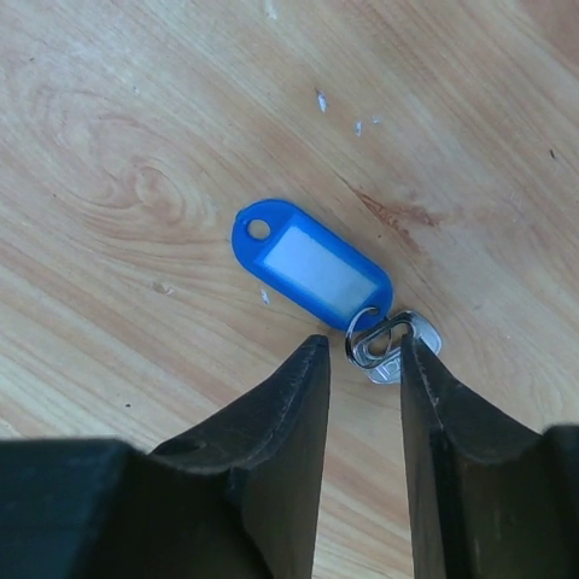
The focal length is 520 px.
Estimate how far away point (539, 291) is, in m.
0.156
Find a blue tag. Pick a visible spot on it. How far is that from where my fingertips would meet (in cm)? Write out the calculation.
Where the fingertips would meet: pixel (344, 349), depth: about 14.9 cm
Blue tag: pixel (286, 247), depth: about 13.7 cm
Forward = object depth - fingertip depth = 13.7 - 14.9 = -1.2 cm
Right of the fingertips: about -1.5 cm
Down from the fingertips: about -2.8 cm
Total distance = sqrt(forward^2 + right^2 + down^2) = sqrt((-1.2)^2 + (-1.5)^2 + (-2.8)^2) = 3.4 cm
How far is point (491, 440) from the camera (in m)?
0.075
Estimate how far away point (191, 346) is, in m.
0.149
